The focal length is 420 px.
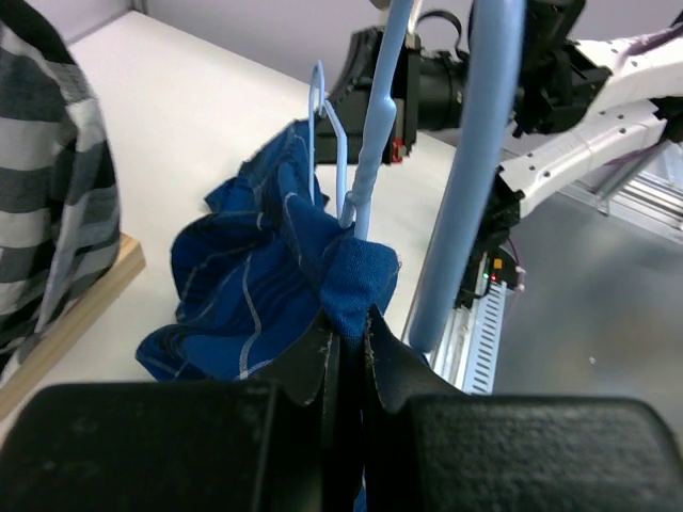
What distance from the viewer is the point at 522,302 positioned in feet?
2.067

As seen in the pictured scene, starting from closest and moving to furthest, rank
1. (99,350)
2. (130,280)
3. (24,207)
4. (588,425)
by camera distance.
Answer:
(588,425) → (24,207) → (99,350) → (130,280)

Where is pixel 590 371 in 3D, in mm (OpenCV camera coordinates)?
(346, 164, 587)

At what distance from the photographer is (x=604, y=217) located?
0.804 metres

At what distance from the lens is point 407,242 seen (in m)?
0.646

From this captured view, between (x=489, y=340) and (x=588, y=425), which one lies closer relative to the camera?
(x=588, y=425)

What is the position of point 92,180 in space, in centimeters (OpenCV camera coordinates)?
(-15.7, -4.7, 25.5)

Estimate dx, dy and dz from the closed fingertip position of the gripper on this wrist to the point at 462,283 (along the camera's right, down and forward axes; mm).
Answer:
(166, 19, 452)

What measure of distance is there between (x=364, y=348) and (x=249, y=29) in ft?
2.894

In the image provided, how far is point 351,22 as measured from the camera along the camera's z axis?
74.7 cm

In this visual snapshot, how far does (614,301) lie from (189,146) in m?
0.730

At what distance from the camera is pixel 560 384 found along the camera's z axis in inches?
22.19

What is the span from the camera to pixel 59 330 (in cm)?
41.5

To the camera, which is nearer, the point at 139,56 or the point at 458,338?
the point at 458,338

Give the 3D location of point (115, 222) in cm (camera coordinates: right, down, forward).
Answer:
(-18.0, -2.7, 32.3)

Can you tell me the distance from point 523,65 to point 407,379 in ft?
1.047

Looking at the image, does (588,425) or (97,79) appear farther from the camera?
(97,79)

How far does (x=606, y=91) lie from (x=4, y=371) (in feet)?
1.837

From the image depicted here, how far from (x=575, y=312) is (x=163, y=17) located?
0.967m

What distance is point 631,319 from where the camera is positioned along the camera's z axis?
664 millimetres

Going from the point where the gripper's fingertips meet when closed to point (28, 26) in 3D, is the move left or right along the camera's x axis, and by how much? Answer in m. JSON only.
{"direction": "left", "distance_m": 0.145}

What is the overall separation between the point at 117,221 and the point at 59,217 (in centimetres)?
4.1

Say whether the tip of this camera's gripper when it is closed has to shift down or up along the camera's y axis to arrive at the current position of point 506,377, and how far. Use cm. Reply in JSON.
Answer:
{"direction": "down", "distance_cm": 14.0}

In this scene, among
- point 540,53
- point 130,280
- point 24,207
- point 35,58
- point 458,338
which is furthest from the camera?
point 458,338

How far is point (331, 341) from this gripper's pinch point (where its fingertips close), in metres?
0.046

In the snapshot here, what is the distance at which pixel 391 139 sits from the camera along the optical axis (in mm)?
320

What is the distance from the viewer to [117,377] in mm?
441
